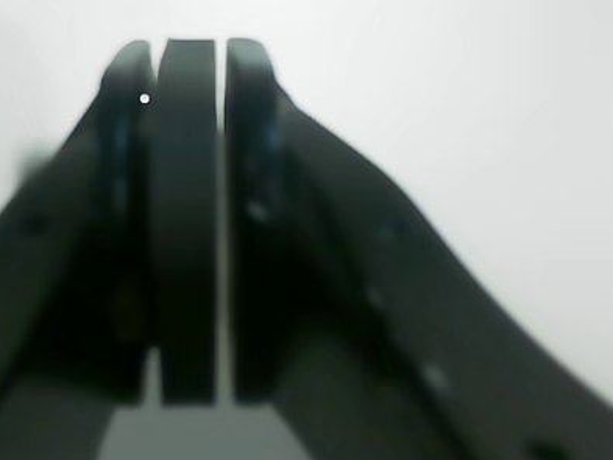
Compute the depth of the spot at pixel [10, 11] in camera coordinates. approx. 14.8 cm
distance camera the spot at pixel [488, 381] approx. 6.5 cm
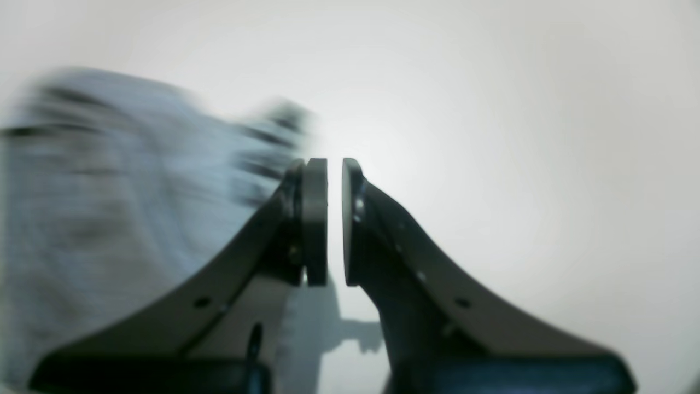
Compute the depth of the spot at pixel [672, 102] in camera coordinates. approx. 26.1 cm
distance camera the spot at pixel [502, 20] approx. 24.7 cm
